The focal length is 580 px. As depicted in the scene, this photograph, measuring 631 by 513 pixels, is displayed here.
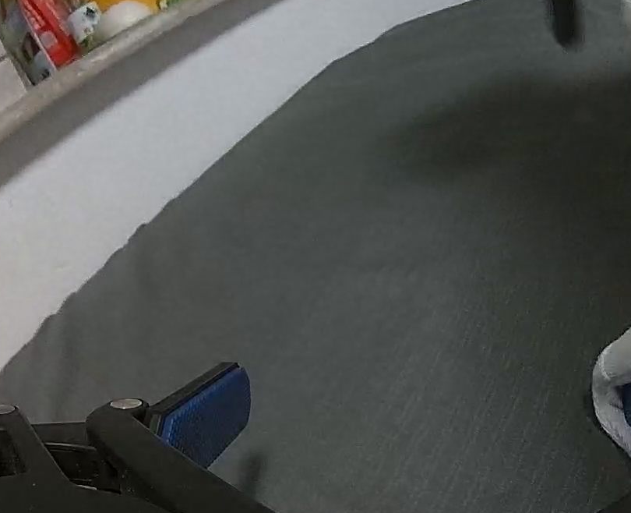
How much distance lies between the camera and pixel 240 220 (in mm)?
416

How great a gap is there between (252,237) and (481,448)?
0.247m

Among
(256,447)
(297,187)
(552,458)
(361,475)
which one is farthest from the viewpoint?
(297,187)

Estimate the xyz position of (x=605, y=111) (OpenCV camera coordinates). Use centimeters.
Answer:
(15.1, -7.7, 27.5)

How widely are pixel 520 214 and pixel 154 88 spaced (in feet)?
1.381

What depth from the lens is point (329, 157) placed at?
0.426 metres

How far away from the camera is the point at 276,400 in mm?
229

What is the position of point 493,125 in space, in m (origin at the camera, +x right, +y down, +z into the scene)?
(0.104, -0.078, 0.328)

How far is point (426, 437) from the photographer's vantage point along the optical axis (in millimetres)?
173

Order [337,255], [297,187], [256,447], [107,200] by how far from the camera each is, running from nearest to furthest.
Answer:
1. [256,447]
2. [337,255]
3. [297,187]
4. [107,200]

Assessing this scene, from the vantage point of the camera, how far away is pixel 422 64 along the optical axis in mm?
517

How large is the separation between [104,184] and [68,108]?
7.7 centimetres

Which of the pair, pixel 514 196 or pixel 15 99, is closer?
pixel 514 196

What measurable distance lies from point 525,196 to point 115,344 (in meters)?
0.257

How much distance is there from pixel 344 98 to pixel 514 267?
370 mm

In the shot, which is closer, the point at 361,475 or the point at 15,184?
the point at 361,475

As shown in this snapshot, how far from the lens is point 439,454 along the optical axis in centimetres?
16.5

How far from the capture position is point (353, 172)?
37.9 centimetres

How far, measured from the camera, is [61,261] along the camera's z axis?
0.484m

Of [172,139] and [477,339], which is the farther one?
[172,139]

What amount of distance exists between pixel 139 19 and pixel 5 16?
0.614 m

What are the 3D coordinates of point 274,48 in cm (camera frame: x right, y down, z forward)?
(-5.4, -24.1, 65.9)

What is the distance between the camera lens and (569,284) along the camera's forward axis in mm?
191
